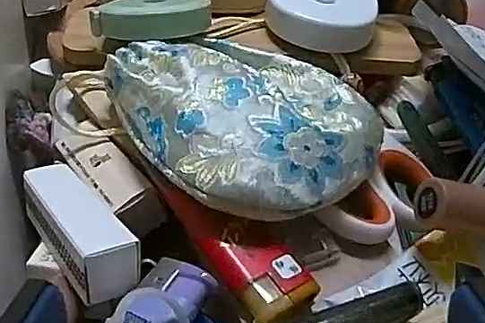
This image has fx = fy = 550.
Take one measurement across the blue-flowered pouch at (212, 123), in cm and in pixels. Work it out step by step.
Real size ≈ 9.5 cm
Edges: (111, 98), (374, 163)
Size in the image = √((374 − 111)² + (163 − 98)²) = 271 px
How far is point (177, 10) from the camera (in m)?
0.218
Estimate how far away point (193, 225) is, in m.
0.173
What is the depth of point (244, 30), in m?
0.254
